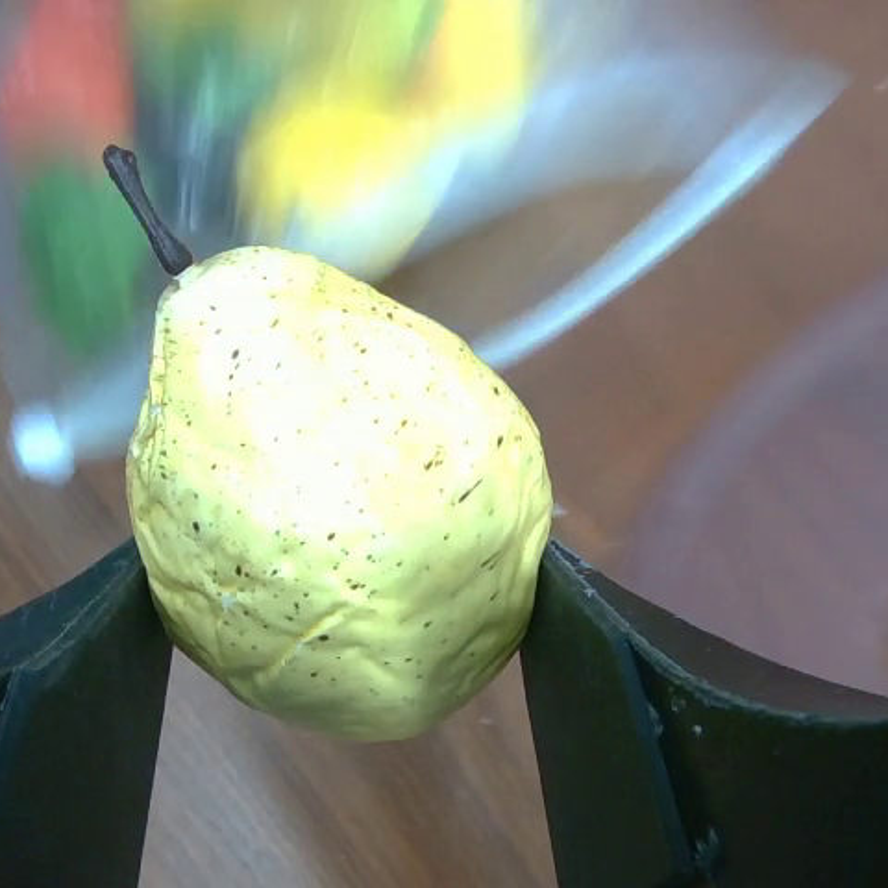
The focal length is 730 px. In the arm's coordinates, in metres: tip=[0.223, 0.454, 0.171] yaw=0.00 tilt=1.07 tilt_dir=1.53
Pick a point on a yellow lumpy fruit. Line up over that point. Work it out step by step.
Yellow lumpy fruit: at (337, 485)
Where the gripper would land: (348, 543)
Offset right in the picture ≈ -0.005 m
Offset up in the picture ≈ 0.004 m
Picture right, in the arm's axes = (cos(yaw), sin(yaw)) = (cos(0.00), sin(0.00)) = (1.000, 0.000)
Picture up, in the arm's axes = (-sin(yaw), cos(yaw)) = (0.000, 1.000)
Move = offset right · picture right + offset up · picture up = -0.005 · (1.000, 0.000) + 0.004 · (0.000, 1.000) = (-0.005, 0.004) m
New position = tip + move = (0.223, 0.454) + (-0.005, 0.004) = (0.218, 0.458) m
Length of the move = √((-0.005)² + 0.004²) = 0.006 m
Lined up already (within 0.02 m)? 0.006 < 0.02, so yes
